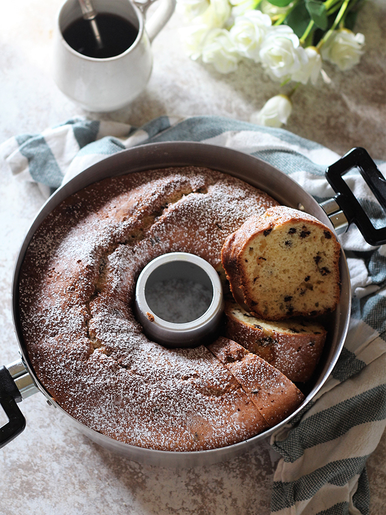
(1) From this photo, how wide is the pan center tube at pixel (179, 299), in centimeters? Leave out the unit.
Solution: 7.0
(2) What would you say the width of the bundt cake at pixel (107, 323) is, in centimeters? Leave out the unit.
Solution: 21.6
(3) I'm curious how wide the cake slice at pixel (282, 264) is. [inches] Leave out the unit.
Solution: 3.7
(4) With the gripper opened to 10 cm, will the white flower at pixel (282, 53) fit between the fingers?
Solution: Yes.
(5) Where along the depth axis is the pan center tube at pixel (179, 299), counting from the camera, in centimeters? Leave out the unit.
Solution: 62.6
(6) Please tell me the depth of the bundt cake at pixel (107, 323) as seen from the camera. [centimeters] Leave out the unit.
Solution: 57.1
